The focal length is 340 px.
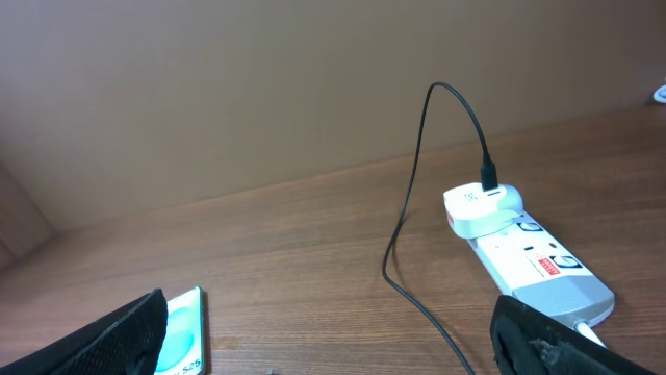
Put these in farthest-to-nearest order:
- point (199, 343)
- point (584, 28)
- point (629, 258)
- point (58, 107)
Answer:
1. point (58, 107)
2. point (584, 28)
3. point (199, 343)
4. point (629, 258)

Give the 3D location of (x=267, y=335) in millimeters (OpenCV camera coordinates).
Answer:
(-63, 152, 342)

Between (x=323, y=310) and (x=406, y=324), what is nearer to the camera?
(x=406, y=324)

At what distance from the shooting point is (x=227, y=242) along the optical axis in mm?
548

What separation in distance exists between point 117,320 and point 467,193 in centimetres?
32.3

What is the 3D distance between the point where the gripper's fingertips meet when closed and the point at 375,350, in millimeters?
223

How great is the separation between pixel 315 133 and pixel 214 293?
1.085 ft

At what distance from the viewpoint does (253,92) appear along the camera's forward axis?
2.022ft

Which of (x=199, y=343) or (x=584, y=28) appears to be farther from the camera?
(x=584, y=28)

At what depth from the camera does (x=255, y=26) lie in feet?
1.83

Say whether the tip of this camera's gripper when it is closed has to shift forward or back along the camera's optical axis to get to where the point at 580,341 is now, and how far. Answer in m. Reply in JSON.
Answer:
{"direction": "back", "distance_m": 0.028}

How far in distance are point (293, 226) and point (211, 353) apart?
21.7 centimetres

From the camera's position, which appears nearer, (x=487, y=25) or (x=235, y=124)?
(x=487, y=25)

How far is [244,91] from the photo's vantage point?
61.9 centimetres

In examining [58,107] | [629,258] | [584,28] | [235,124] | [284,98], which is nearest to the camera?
[629,258]

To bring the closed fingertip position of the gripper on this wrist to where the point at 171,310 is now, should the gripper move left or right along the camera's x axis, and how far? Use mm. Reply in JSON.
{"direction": "left", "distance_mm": 198}

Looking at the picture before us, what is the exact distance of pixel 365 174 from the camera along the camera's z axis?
598mm

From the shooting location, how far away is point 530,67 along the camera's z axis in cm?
51.0

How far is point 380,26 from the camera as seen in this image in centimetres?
52.3

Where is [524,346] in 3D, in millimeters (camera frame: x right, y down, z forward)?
(46, 38, 79)

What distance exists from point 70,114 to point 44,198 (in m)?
0.30

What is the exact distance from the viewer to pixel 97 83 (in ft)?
2.22

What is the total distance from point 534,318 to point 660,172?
42.0 cm

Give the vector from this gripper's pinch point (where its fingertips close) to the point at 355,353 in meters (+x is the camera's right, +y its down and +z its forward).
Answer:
(0.022, 0.110, 0.197)

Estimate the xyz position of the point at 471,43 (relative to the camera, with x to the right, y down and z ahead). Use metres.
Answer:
(0.216, -0.218, 0.510)

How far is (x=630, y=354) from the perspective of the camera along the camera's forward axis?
0.22 metres

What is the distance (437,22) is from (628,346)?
0.45 m
